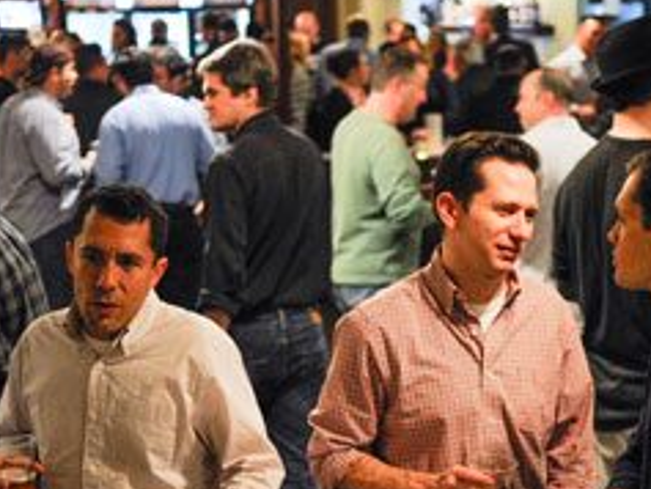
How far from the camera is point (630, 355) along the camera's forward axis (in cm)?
430

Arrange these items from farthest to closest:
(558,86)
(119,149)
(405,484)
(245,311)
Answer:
(119,149) → (558,86) → (245,311) → (405,484)

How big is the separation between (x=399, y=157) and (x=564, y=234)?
1824 millimetres

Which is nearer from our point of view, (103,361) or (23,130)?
(103,361)

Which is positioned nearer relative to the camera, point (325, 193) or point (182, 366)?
point (182, 366)

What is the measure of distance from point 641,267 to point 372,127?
354 centimetres

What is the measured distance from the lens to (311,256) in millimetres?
5600

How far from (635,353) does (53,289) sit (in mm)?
5470

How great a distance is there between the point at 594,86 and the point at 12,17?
615 inches

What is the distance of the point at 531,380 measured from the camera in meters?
3.33

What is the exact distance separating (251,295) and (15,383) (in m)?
1.99

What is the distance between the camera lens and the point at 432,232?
353 inches

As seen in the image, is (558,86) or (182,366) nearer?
(182,366)

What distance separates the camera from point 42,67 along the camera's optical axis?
896 centimetres

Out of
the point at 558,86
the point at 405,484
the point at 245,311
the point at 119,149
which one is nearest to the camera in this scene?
the point at 405,484

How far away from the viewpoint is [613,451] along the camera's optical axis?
174 inches

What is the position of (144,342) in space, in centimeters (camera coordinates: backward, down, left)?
(-343, 19, 34)

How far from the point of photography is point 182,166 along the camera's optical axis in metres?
8.56

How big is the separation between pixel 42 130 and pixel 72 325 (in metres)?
5.52

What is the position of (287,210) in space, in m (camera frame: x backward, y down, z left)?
(-5.57, -0.11, 0.12)

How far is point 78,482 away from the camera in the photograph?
342cm

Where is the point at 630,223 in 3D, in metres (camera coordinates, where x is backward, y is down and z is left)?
(-2.95, -0.03, -0.51)

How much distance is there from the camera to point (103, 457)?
11.1 feet
